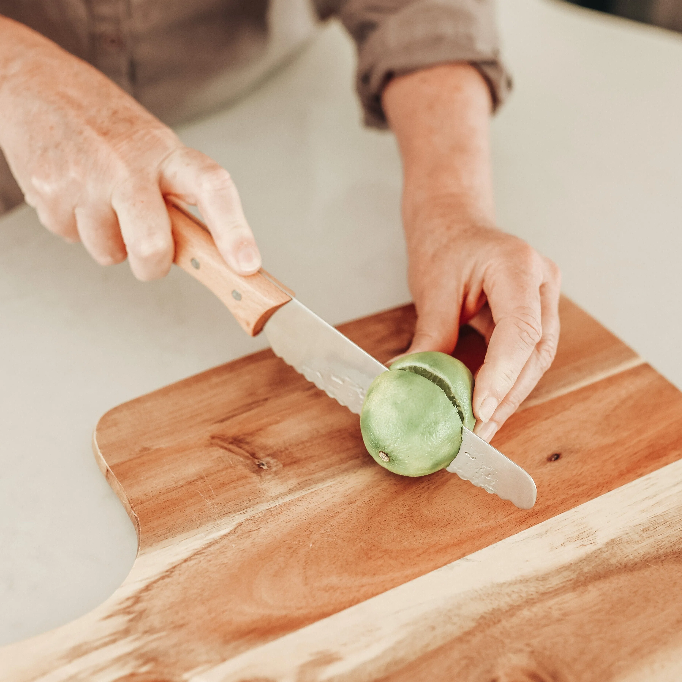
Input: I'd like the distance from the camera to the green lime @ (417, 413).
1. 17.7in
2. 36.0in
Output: 1
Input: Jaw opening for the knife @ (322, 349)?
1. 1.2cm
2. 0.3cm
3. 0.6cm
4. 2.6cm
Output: 4
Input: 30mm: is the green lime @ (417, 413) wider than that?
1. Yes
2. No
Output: 1
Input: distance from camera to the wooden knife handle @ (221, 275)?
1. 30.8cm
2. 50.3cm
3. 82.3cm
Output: 2
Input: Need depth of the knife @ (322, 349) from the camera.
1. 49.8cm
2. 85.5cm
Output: 1
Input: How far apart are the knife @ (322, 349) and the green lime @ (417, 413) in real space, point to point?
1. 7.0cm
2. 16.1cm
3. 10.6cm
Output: 1
